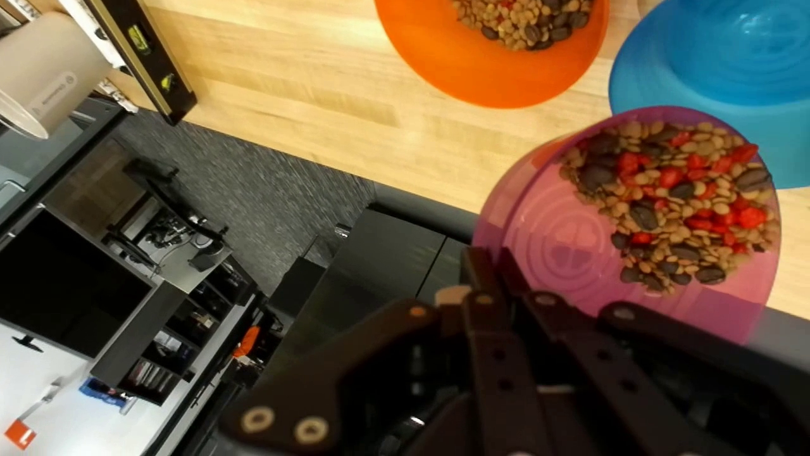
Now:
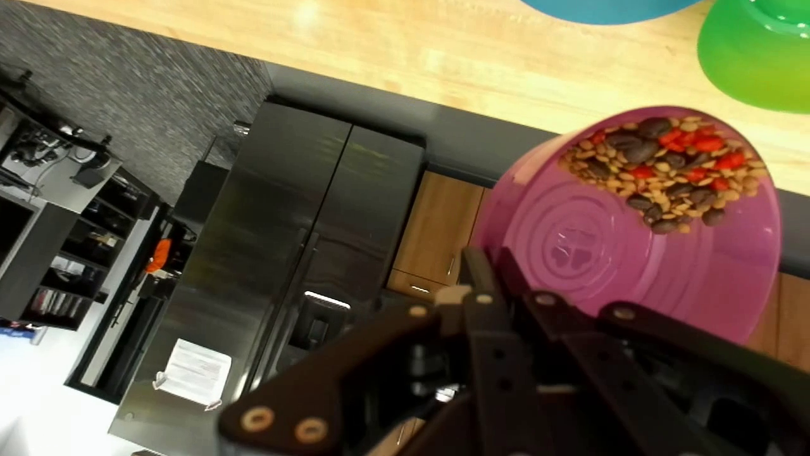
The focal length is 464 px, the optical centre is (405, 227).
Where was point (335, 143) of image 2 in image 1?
[427, 252]
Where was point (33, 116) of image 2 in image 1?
[170, 205]
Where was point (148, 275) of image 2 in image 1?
[233, 359]
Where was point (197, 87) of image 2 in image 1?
[309, 191]
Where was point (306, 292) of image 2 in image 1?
hidden
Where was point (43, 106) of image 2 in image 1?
[181, 197]
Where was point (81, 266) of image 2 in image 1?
[178, 343]
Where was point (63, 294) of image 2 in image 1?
[158, 367]
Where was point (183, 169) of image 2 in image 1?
[283, 262]
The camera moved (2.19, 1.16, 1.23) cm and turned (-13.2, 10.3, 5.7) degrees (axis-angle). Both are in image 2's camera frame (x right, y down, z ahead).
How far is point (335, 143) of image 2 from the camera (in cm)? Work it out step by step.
Match in image 1: (427, 252)
Lens distortion: small
With the camera's turn undone = (427, 252) rotated by (13.2, -10.3, -5.7) degrees = (340, 146)
Shift in x = 340 - 335 = 5 px, too small to triangulate
Depth by eye ≈ 243.4 cm
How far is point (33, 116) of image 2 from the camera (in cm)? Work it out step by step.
Match in image 1: (170, 205)
Lens distortion: small
With the camera's turn undone = (170, 205) rotated by (13.2, -10.3, -5.7) degrees = (35, 117)
Shift in x = 35 - 33 = 2 px, too small to triangulate
Depth by eye ≈ 412.4 cm
